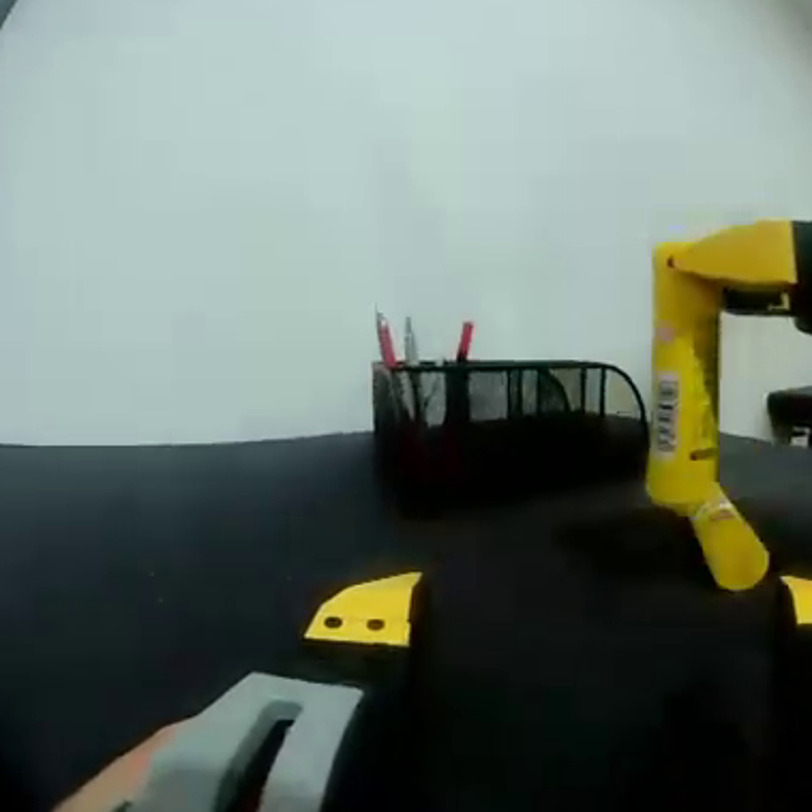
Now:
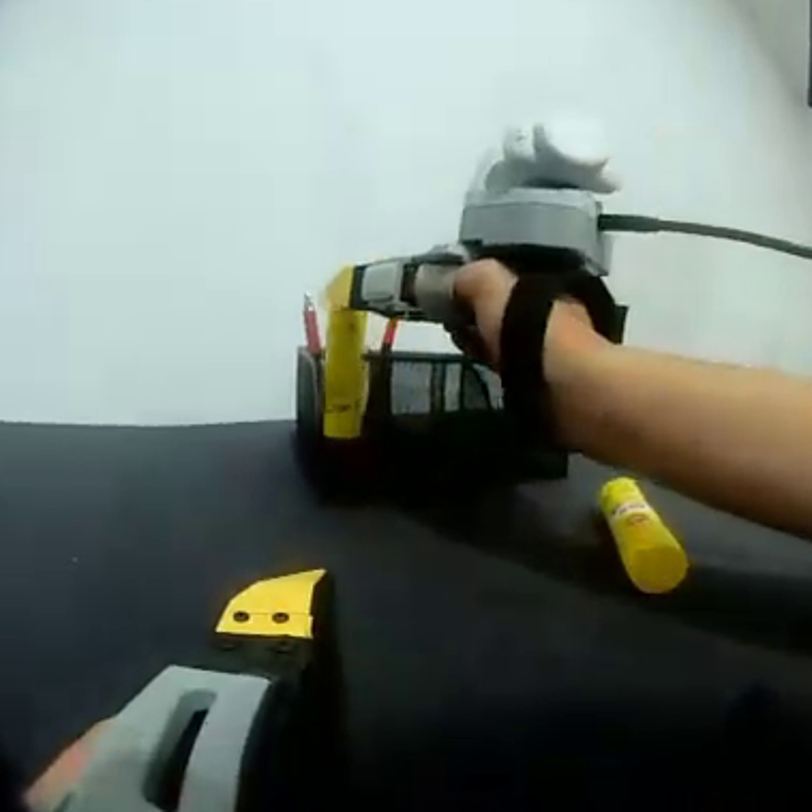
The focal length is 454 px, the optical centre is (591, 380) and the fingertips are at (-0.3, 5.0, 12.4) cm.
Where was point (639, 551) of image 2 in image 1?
[721, 549]
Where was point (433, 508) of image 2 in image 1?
[514, 513]
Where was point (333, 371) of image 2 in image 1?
[411, 383]
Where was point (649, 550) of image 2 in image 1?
[732, 547]
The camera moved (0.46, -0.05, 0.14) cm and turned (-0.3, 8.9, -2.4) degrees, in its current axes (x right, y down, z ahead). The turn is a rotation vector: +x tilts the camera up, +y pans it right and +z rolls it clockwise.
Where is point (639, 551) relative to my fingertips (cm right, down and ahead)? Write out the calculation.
Match in image 1: (721, 549)
Lens distortion: too large to triangulate
Depth ~ 20.5 cm
Right of the camera ~ 2.3 cm
Down from the camera ~ 8.1 cm
Offset = (right, down, depth) - fingertips = (2.3, 8.1, 20.5) - (-0.3, 5.0, 12.4) = (2.6, 3.1, 8.1) cm
Between the fingers? no
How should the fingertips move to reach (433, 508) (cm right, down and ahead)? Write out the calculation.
Match in image 1: (514, 513)
Lens distortion: small
With the camera's turn undone = (514, 513) rotated by (0.3, -8.9, 2.4) degrees = (433, 511)
Shift in y = 511 - 508 = 3 px, too small to triangulate
Depth ~ 28.9 cm
Right of the camera ~ -10.8 cm
Down from the camera ~ 8.8 cm
Offset = (right, down, depth) - fingertips = (-10.8, 8.8, 28.9) - (-0.3, 5.0, 12.4) = (-10.5, 3.8, 16.5) cm
Between the fingers? no
